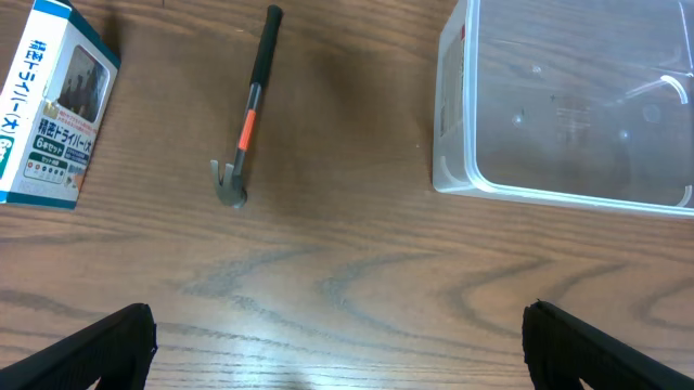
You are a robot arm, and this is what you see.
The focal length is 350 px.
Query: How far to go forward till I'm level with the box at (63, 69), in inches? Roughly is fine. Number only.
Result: 7
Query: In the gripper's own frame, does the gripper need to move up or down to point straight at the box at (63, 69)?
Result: up
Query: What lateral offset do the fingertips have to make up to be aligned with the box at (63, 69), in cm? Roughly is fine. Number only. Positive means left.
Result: 19
